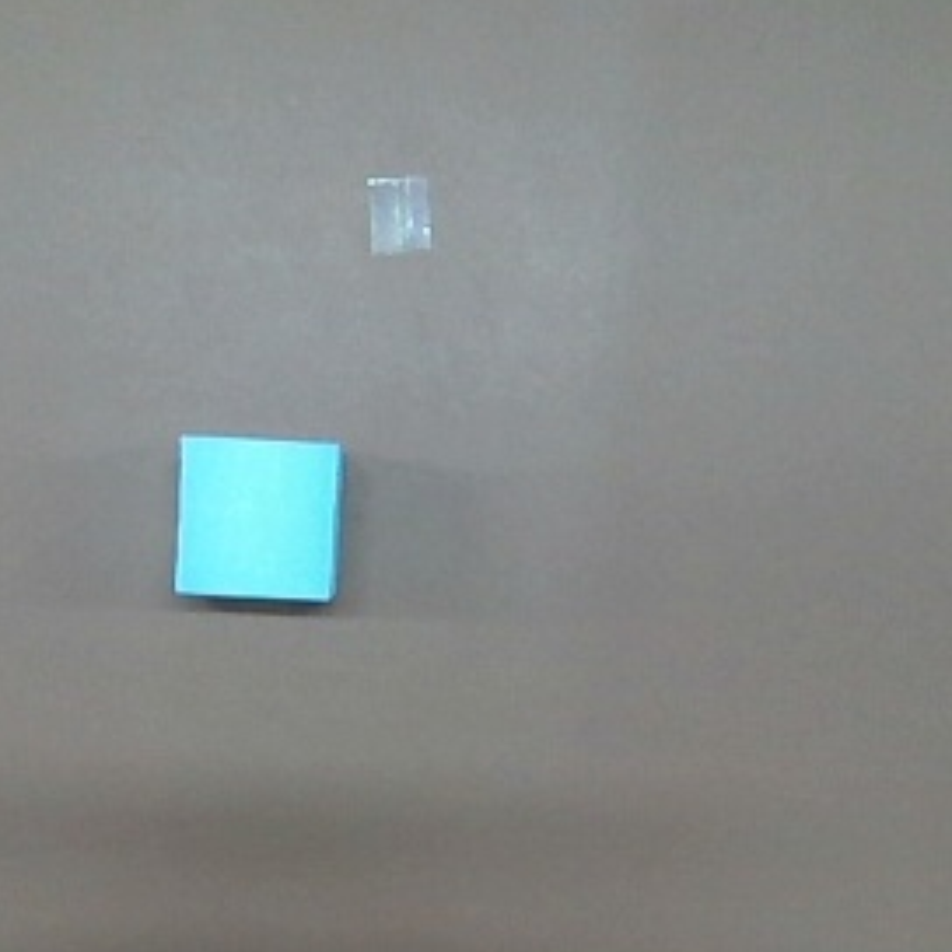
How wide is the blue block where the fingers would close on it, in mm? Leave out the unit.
59
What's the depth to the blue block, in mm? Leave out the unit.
510
